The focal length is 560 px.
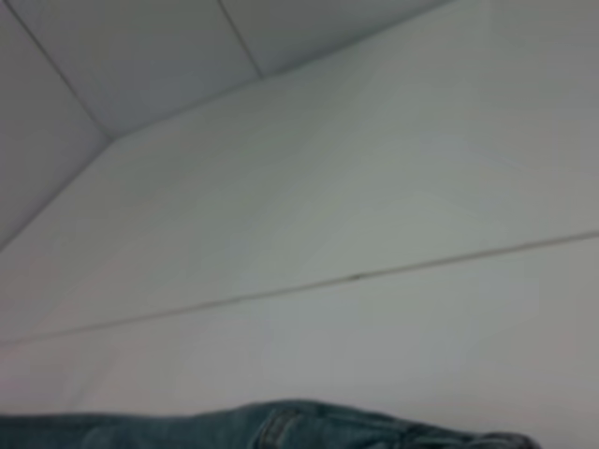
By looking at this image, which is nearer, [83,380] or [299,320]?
[299,320]

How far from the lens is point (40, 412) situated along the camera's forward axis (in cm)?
45.8

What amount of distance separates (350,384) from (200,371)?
0.416 ft

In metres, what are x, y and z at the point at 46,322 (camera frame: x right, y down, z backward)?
(-0.275, 0.102, -0.608)

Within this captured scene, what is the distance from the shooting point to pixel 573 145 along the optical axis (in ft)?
1.28

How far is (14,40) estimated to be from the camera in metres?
1.01

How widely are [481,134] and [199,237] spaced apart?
0.29m

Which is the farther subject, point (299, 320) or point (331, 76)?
point (331, 76)

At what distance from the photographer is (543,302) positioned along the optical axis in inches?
11.50

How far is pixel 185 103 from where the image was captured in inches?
41.52

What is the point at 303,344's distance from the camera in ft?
1.18

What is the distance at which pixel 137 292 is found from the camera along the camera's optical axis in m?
0.55

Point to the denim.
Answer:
[282,426]

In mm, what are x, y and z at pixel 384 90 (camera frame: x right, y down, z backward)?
(92, -159, -666)

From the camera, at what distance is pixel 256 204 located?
581 millimetres

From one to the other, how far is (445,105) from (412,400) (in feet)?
1.13

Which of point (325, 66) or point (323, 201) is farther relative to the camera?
point (325, 66)

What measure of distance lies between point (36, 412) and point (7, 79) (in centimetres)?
72.3
